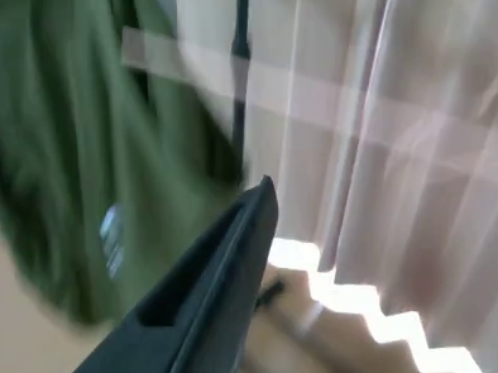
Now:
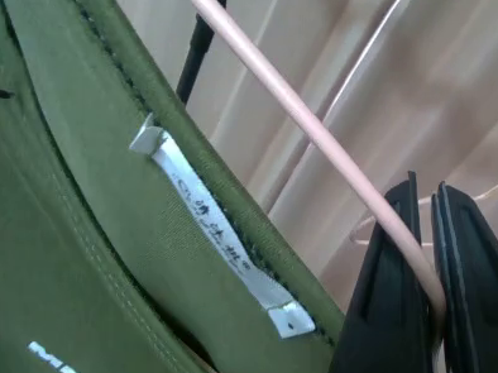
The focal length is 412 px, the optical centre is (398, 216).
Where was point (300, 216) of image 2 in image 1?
[372, 219]
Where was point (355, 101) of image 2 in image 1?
[387, 96]
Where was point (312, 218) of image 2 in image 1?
[383, 216]
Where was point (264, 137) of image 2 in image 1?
[323, 157]
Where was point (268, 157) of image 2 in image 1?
[331, 174]
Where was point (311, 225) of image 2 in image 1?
[384, 224]
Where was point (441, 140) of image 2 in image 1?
[471, 102]
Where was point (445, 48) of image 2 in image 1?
[447, 17]
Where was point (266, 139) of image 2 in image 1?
[324, 159]
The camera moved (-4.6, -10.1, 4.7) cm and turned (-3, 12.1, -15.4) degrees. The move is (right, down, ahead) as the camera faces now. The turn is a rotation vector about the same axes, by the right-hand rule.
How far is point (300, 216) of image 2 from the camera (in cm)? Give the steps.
Same point in image 1: (372, 219)
Lens distortion: small
Without the rotation = (372, 219) rotated by (3, -12.1, 15.4) degrees = (286, 178)
Parallax in y = 178 - 216 = -38 px
Pixels from centre = 178 - 216 = -38 px
Depth = (focal length · move down - pixels from centre · move ahead) / parallax = (412 · (-10.1) - (-38) · 4.7) / (-38) = (-4161.2 - (-178.6)) / (-38) = -3982.6 / (-38) = 104.8 cm
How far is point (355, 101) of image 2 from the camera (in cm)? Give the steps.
Same point in image 1: (387, 96)
Lens distortion: small
Without the rotation = (387, 96) rotated by (3, -12.1, 15.4) degrees = (335, 59)
Parallax in y = 59 - 101 = -42 px
Pixels from centre = 59 - 216 = -157 px
Depth = (focal length · move down - pixels from centre · move ahead) / parallax = (412 · (-10.1) - (-157) · 4.7) / (-42) = (-4161.2 - (-737.9)) / (-42) = -3423.3 / (-42) = 81.5 cm
